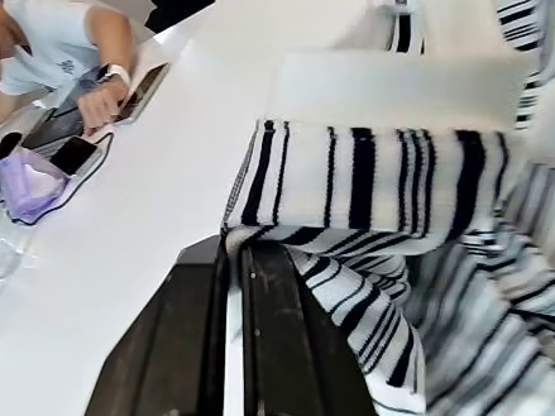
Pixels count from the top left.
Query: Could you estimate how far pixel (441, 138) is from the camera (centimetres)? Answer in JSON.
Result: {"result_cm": 8.9}
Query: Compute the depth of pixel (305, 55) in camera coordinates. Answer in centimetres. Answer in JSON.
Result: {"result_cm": 9.7}
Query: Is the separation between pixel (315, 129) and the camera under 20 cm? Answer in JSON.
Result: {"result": true}
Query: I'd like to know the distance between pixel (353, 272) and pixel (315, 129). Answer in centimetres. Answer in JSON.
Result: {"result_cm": 4.1}
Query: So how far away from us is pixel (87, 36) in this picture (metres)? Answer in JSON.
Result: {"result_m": 0.913}
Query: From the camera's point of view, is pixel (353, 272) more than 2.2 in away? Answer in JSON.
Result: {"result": true}
